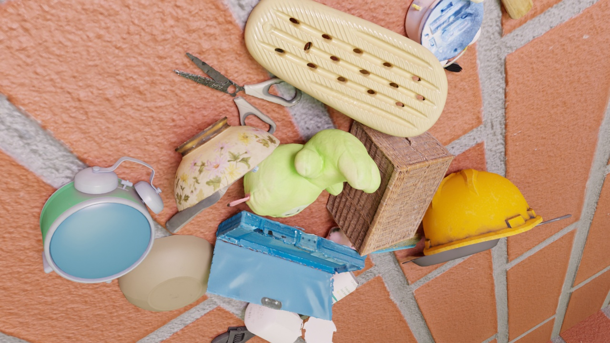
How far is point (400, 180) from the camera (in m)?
0.620
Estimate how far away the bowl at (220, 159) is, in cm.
51.9
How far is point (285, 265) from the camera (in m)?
0.619
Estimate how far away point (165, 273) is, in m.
0.648
